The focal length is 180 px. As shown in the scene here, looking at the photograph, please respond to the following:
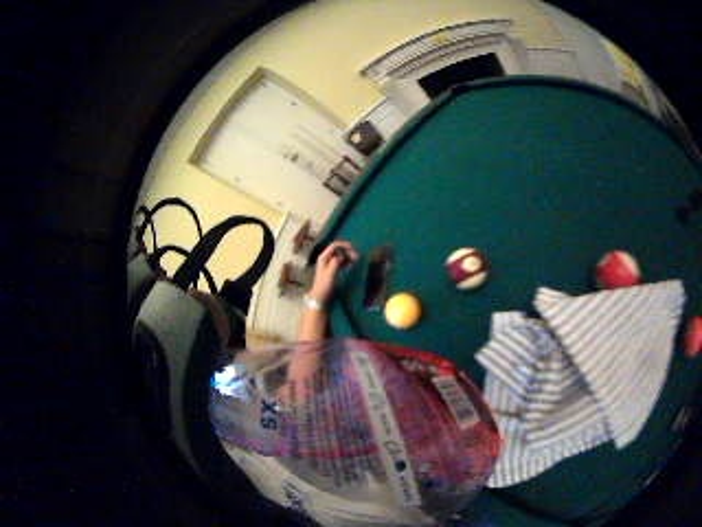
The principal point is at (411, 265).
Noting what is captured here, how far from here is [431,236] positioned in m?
0.353

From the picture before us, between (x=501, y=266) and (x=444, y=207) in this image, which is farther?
(x=444, y=207)

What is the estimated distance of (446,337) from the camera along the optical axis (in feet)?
0.840

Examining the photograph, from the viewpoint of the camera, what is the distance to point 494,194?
294mm

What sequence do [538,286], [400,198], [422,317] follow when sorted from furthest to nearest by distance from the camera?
1. [400,198]
2. [422,317]
3. [538,286]

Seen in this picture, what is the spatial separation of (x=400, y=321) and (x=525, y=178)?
0.335 meters

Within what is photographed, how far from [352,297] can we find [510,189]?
424mm

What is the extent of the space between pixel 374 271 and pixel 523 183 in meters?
0.358

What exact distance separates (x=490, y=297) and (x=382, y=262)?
243mm

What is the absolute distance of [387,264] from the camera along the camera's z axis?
0.389 metres

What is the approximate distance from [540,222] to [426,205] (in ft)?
0.810

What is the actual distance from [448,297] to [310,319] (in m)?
0.316

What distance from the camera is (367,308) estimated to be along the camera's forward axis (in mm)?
372

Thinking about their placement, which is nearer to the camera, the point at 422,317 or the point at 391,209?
the point at 422,317

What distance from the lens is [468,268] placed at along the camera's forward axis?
0.237 meters

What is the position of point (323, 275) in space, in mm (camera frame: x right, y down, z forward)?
(-208, 23, 393)

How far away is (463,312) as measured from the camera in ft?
0.837

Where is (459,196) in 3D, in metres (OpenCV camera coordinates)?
(0.098, -0.142, 0.344)

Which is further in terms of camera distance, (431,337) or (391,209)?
(391,209)

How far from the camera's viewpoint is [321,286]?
38.5 cm

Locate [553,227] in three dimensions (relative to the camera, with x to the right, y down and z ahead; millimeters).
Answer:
(212, -57, 209)

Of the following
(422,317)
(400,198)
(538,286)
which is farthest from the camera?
(400,198)

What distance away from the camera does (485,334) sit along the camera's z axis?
8.73 inches
